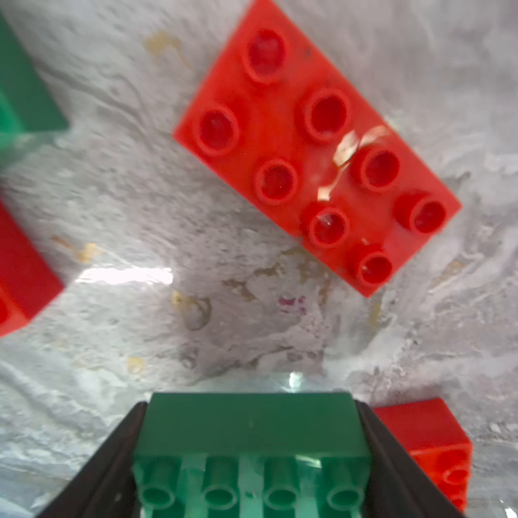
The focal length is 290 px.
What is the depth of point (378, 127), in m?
0.06
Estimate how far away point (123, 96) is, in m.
0.08
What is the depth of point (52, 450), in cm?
13.3
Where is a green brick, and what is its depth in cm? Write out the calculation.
Pixel: (234, 456)
Edge pixels: (134, 455), (370, 455)
Apparent size = 370 - 134 = 236 px
True size ~ 6.1 cm
Depth = focal length * true size / apparent size = 290 * 6.1 / 236 = 7.5 cm
